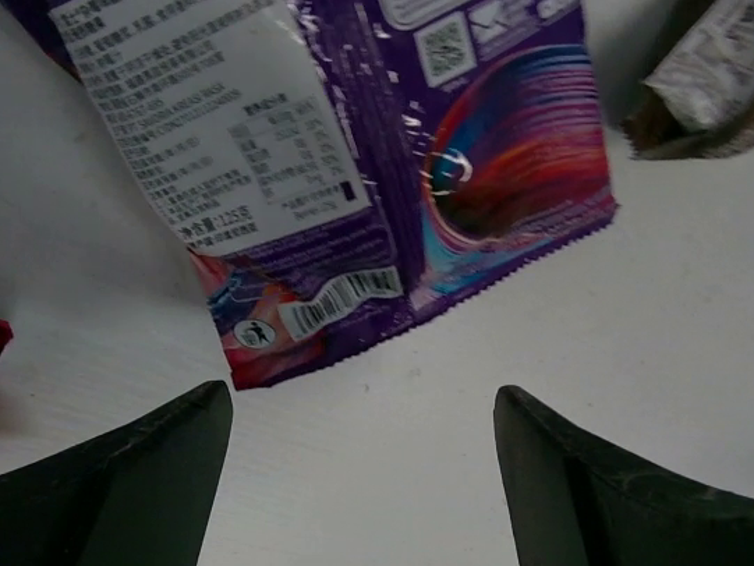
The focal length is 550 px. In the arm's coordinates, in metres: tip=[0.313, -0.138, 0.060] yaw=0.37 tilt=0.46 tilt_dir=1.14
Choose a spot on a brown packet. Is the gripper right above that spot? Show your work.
Brown packet: at (658, 137)
Spot straight below the gripper: (337, 350)
Error right in the picture ≈ 0.097 m
Error up in the picture ≈ 0.058 m
Picture right, in the arm's axes = (cos(yaw), sin(yaw)) = (cos(0.37), sin(0.37)) = (0.932, 0.362)
Picture up, in the arm's axes = (-sin(yaw), cos(yaw)) = (-0.362, 0.932)
Move = error right × picture right + error up × picture up = 0.097 × (0.932, 0.362) + 0.058 × (-0.362, 0.932) = (0.069, 0.089) m
New position = tip + move = (0.313, -0.138) + (0.069, 0.089) = (0.382, -0.049) m
Length of the move = √(0.069² + 0.089²) = 0.113 m
Lined up (within 0.02 m)? 0.113 ≥ 0.02, so no
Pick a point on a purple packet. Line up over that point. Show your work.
Purple packet: at (357, 158)
Spot straight below the gripper: (337, 350)
Error right in the picture ≈ 0.004 m
Error up in the picture ≈ 0.062 m
Picture right, in the arm's axes = (cos(yaw), sin(yaw)) = (cos(0.37), sin(0.37)) = (0.932, 0.362)
Picture up, in the arm's axes = (-sin(yaw), cos(yaw)) = (-0.362, 0.932)
Move = error right × picture right + error up × picture up = 0.004 × (0.932, 0.362) + 0.062 × (-0.362, 0.932) = (-0.019, 0.059) m
New position = tip + move = (0.313, -0.138) + (-0.019, 0.059) = (0.294, -0.079) m
Length of the move = √((-0.019)² + 0.059²) = 0.062 m
Lined up before moving (within 0.02 m)? 0.062 ≥ 0.02, so no
